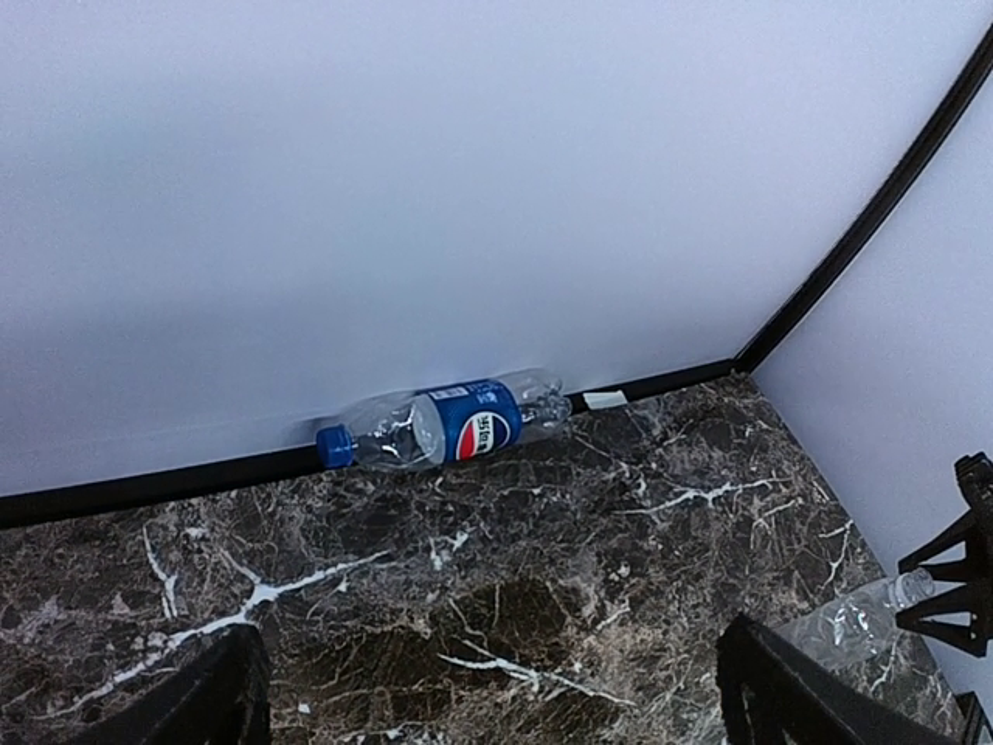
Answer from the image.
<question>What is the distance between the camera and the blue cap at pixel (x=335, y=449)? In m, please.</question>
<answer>0.383m</answer>
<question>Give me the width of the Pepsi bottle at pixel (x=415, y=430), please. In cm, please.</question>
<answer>6.0cm</answer>
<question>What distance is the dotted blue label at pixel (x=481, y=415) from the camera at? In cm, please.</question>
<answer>44.2cm</answer>
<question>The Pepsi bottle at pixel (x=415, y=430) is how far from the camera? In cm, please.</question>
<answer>41.0cm</answer>
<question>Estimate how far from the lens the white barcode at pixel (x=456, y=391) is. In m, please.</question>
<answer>0.449m</answer>
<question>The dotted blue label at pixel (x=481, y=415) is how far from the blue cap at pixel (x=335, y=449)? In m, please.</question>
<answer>0.125m</answer>
